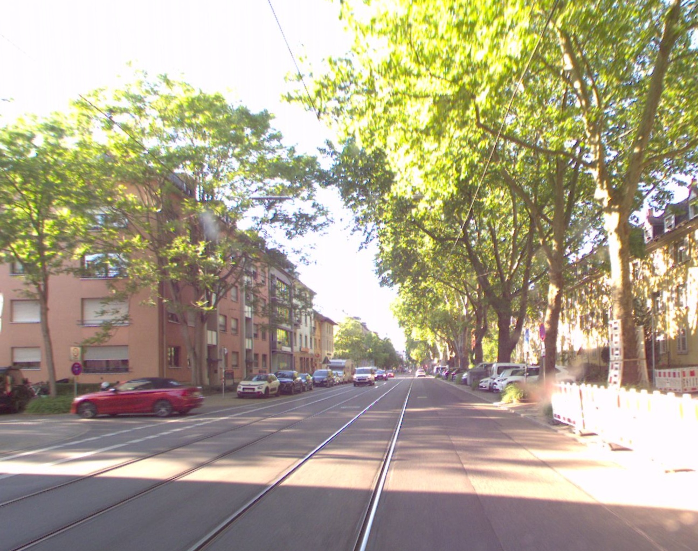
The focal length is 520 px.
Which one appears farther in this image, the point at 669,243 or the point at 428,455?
the point at 669,243

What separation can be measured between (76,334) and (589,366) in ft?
129

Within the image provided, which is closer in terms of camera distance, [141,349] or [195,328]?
[141,349]

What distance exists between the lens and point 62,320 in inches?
1342

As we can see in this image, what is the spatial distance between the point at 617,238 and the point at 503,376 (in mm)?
13475

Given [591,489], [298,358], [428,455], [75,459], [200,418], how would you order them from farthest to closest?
[298,358], [200,418], [75,459], [428,455], [591,489]

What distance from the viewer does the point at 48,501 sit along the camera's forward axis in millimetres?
6502

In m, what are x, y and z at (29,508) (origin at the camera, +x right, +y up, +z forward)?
(-3.68, -2.69, 6.23)

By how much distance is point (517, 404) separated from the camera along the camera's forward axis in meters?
20.1

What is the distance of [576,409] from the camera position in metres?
11.1

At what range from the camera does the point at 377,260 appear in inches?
1585

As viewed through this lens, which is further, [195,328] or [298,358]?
[298,358]

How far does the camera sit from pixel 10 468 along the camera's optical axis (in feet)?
30.4

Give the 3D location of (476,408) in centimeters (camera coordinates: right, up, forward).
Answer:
(490, -499, 1905)

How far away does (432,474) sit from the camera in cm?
697

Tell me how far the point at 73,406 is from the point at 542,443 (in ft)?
71.5

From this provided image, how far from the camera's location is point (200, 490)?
6667mm

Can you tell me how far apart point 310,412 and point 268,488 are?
40.9 feet

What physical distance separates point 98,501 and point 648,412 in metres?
7.84

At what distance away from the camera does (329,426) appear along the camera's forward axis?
13.9 metres

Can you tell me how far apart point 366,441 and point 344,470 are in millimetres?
3157

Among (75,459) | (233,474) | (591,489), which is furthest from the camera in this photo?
(75,459)

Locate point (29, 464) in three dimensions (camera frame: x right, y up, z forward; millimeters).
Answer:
(-5564, -3330, 9564)
